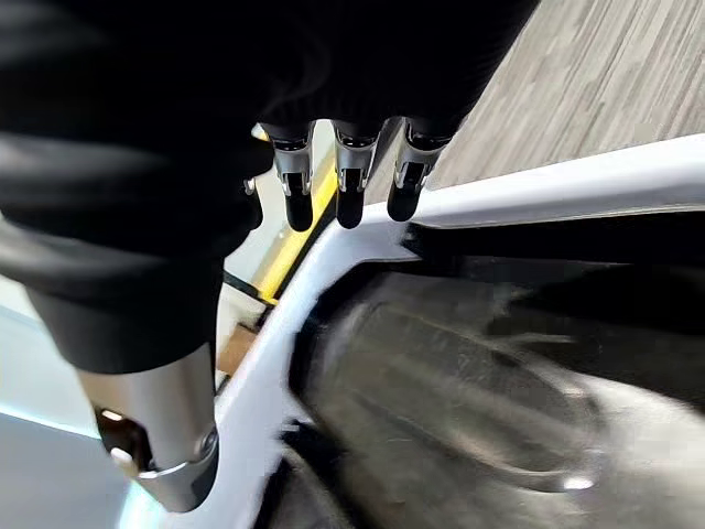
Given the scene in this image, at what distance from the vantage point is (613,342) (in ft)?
0.495

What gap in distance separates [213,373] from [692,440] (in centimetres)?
15.7

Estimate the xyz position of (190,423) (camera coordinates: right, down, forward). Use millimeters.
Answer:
(-32, 31, 77)

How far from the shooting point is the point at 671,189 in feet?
0.324

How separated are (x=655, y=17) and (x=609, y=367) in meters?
0.632

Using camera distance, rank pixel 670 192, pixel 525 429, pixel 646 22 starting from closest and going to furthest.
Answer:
pixel 670 192 → pixel 525 429 → pixel 646 22

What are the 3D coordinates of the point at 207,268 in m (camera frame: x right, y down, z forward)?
(-0.023, -0.002, 0.062)

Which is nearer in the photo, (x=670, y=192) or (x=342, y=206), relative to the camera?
(x=670, y=192)

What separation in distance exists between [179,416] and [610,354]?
0.169 m

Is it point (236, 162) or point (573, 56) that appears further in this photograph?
point (573, 56)

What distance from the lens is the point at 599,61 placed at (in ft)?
1.791

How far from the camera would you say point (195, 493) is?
0.090 m

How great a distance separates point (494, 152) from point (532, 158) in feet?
0.331

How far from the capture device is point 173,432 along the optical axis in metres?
0.075

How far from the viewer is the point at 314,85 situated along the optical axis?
0.062 m

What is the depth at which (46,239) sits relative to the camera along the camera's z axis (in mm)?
48

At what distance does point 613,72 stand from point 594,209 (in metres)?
0.589

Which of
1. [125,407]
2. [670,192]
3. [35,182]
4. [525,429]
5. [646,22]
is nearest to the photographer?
[35,182]

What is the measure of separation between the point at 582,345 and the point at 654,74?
0.534m

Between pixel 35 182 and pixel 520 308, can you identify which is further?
pixel 520 308

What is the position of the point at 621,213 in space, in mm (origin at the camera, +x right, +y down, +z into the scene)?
(97, -23, 118)

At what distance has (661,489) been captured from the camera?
115 millimetres

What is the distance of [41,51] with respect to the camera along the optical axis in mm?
37
